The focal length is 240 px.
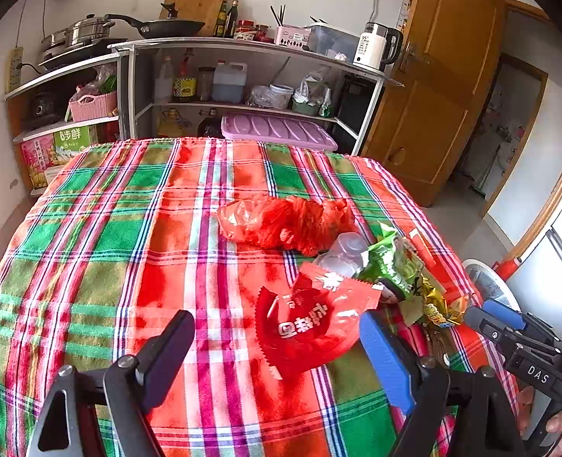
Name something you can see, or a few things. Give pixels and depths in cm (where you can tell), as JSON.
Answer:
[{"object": "clear plastic cup", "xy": [343, 252]}, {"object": "gold wrapper", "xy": [438, 309], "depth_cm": 16.2}, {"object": "red snack wrapper", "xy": [310, 322], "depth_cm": 14.7}, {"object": "plaid-covered table", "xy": [85, 232], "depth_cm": 17.6}, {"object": "crumpled red plastic bag", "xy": [287, 220], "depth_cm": 18.6}, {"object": "green snack bag", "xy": [395, 263], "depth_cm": 16.0}]

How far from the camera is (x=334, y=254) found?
7.14 inches

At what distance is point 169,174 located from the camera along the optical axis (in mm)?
272

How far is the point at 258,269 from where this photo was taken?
19.4 cm

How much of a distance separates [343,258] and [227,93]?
1.111m

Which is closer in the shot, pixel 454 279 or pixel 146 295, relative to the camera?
pixel 146 295

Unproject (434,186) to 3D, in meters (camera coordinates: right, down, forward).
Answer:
(1.082, -0.317, 1.415)

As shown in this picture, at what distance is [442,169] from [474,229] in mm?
784

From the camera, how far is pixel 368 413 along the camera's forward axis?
4.61 inches

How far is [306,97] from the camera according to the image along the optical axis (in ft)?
3.486

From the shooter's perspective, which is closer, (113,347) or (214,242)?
(113,347)

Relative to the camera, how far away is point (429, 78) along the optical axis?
0.876 meters

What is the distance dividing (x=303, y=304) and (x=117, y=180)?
26.9cm

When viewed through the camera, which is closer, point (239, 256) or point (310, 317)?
point (310, 317)

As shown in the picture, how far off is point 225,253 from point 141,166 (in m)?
0.197

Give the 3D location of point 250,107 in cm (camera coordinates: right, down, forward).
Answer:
(-14.2, -59.1, 104.8)

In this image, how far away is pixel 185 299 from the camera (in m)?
0.155

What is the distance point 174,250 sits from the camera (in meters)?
0.188
